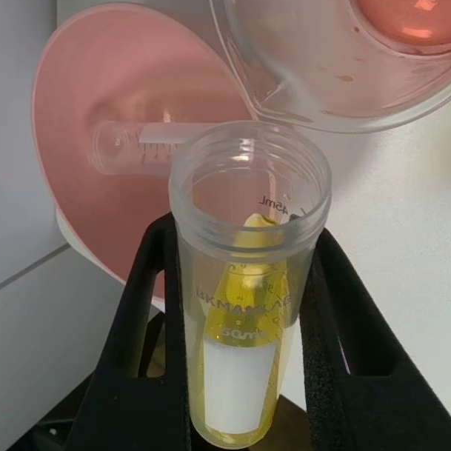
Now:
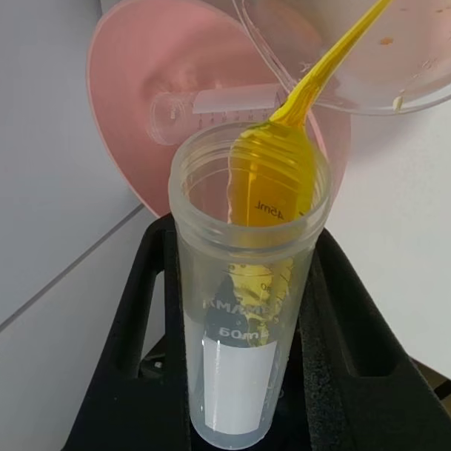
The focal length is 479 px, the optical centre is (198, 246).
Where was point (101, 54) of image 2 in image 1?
[52, 66]
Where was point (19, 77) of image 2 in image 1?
out of view
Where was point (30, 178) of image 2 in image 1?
out of view
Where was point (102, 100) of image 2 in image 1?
[46, 116]
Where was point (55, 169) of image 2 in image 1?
out of view
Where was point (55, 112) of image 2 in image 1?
out of view
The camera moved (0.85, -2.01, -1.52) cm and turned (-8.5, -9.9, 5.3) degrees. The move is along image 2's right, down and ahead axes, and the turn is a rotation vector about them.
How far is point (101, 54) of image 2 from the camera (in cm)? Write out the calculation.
In image 1: (52, 66)
Lens distortion: small
Without the rotation = (52, 66) rotated by (8.5, 9.9, -5.3) degrees = (113, 0)
Disparity in y = 0 - 54 = -54 px
Pixels from centre = 0 - 246 = -246 px
Depth = (focal length · move down - pixels from centre · move ahead) / disparity = (479 · (-2.01) - (-246) · (-1.52)) / (-54) = (-962.79 - 373.92) / (-54) = -1336.71 / (-54) = 24.8 cm
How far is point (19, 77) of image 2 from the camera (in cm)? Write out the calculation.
In image 1: out of view, so can't triangulate
Depth ≈ 29.9 cm
